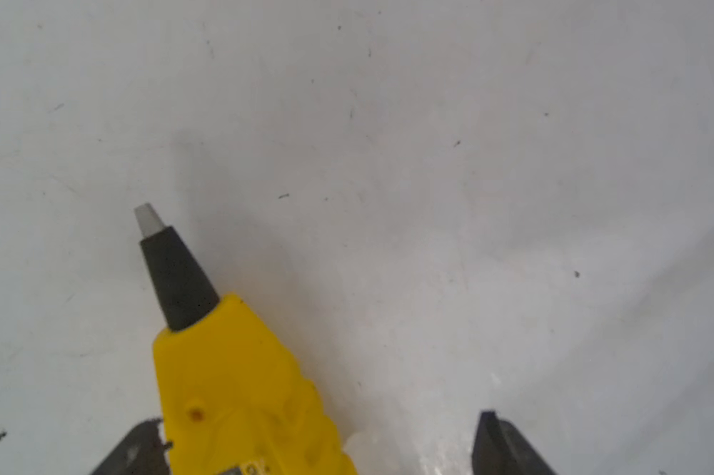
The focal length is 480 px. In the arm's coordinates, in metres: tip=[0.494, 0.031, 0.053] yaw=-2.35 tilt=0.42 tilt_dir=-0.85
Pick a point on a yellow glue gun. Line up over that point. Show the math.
Yellow glue gun: pixel (250, 413)
Spot straight below the gripper: (326, 399)
Gap right in the image ≈ -0.016 m
Gap up in the image ≈ 0.004 m
Image right, in the arm's axes = (cos(yaw), sin(yaw)) = (cos(-2.35), sin(-2.35)) = (-0.703, -0.711)
Image up, in the arm's axes = (-sin(yaw), cos(yaw)) = (0.711, -0.703)
Move = gap right × image right + gap up × image up = -0.016 × (-0.703, -0.711) + 0.004 × (0.711, -0.703) = (0.014, 0.009) m
New position = tip + move = (0.494, 0.031) + (0.014, 0.009) = (0.508, 0.040) m
Length of the move = √(0.014² + 0.009²) = 0.017 m
Lined up to begin with (within 0.02 m)? 0.017 < 0.02, so yes
